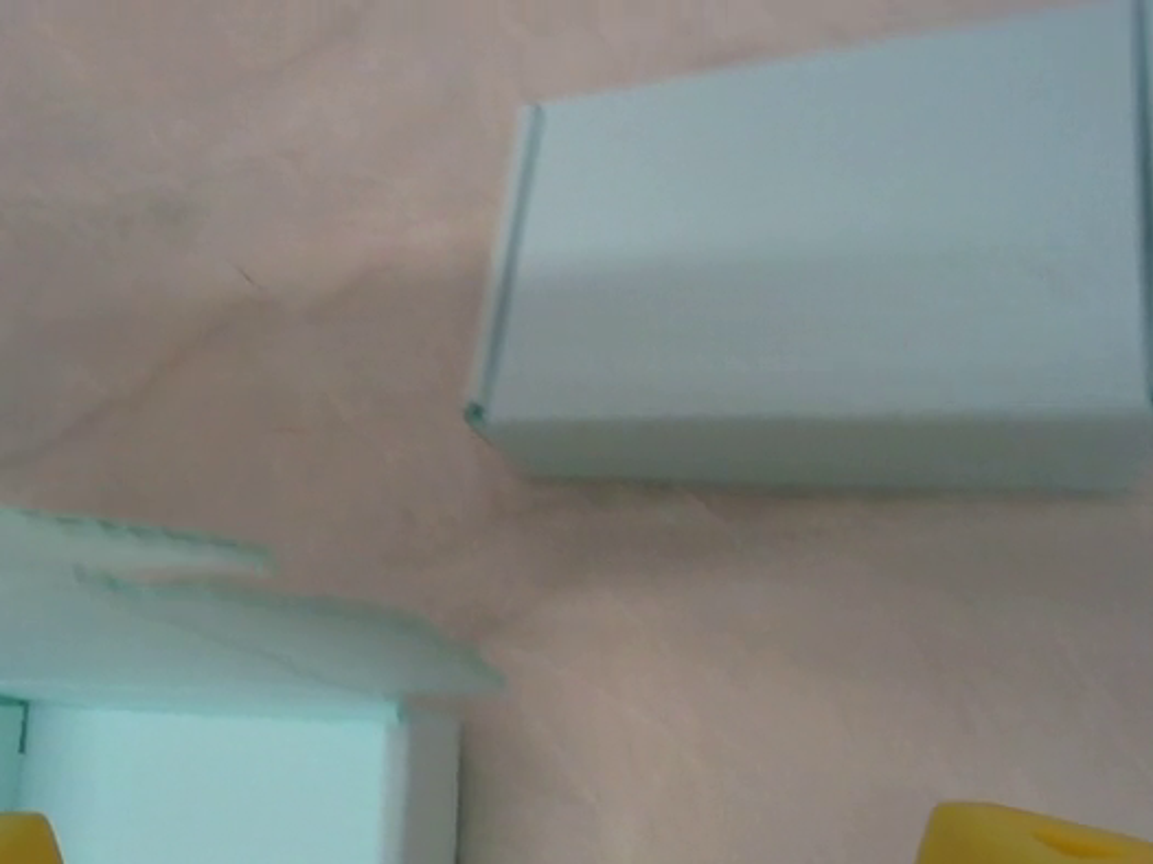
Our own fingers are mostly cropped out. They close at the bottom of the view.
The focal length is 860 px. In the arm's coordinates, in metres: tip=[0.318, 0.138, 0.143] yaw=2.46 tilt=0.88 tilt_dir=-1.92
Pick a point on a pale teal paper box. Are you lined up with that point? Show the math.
Pale teal paper box: at (884, 264)
Going straight down, the gripper lands at: (693, 851)
Gap right in the picture ≈ 0.063 m
Gap up in the picture ≈ 0.123 m
Picture right, in the arm's axes = (cos(yaw), sin(yaw)) = (cos(2.46), sin(2.46)) = (-0.777, 0.630)
Picture up, in the arm's axes = (-sin(yaw), cos(yaw)) = (-0.630, -0.777)
Move = gap right × picture right + gap up × picture up = 0.063 × (-0.777, 0.630) + 0.123 × (-0.630, -0.777) = (-0.126, -0.056) m
Goal = tip + move = (0.318, 0.138) + (-0.126, -0.056) = (0.192, 0.082) m
Length of the move = √((-0.126)² + (-0.056)²) = 0.138 m
Lined up (within 0.02 m)? 0.138 ≥ 0.02, so no
